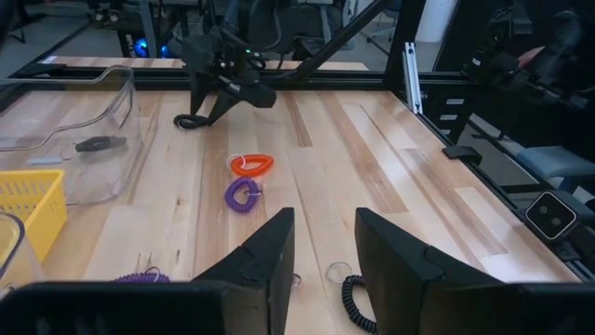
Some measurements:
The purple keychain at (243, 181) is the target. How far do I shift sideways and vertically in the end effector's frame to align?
The gripper should go 85 mm to the left and 94 mm down.
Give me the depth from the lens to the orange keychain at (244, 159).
About 433 mm.
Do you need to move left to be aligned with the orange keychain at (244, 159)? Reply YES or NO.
YES.
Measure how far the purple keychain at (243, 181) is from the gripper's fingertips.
Something like 298 mm.
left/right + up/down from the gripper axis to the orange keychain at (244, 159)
Aligning the claw with the orange keychain at (244, 159) in the gripper's own frame takes 90 mm to the left and 78 mm down.
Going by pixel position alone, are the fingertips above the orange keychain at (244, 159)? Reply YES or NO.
NO.
